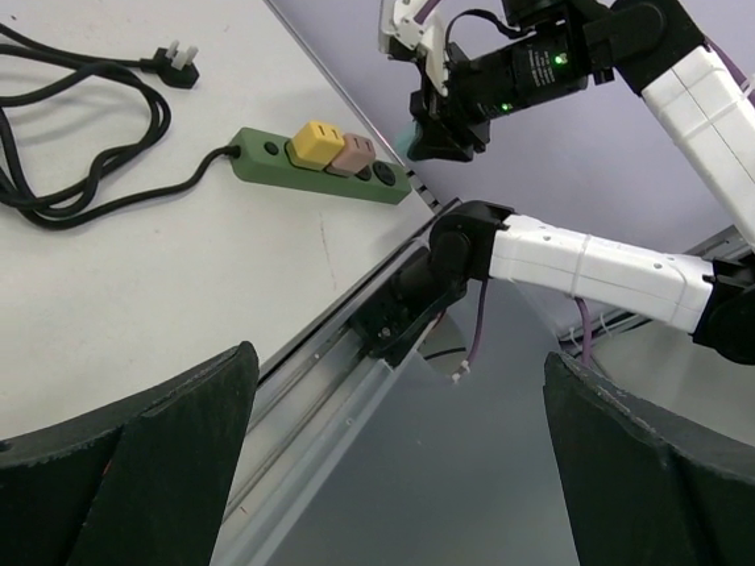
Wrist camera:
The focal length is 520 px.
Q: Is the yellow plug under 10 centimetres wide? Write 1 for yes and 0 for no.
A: 1
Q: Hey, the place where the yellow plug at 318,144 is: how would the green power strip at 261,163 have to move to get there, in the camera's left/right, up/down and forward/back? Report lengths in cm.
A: 5.3 to the right, 2.2 up, 1.1 forward
